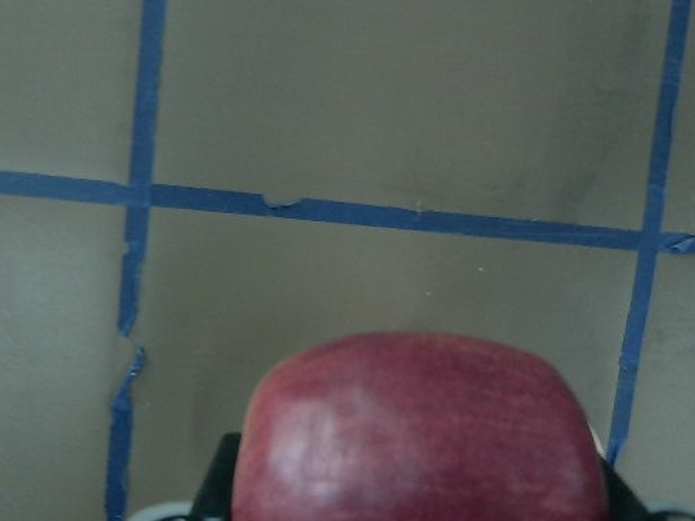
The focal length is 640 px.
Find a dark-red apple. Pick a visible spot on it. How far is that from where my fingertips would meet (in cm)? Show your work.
Where the fingertips would meet: pixel (401, 465), depth ≈ 15.9 cm
Dark-red apple: pixel (421, 496), depth ≈ 10.6 cm
Forward = object depth − fingertip depth = 10.6 − 15.9 = -5.3 cm
Right of the fingertips ≈ 0.0 cm
Down from the fingertips ≈ -0.8 cm
Straight-line distance = √(forward² + right² + down²) = √((-5.3)² + 0.0² + (-0.8)²) = 5.4 cm
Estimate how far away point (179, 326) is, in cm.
29.2
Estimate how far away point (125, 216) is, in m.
0.283
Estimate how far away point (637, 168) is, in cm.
31.2
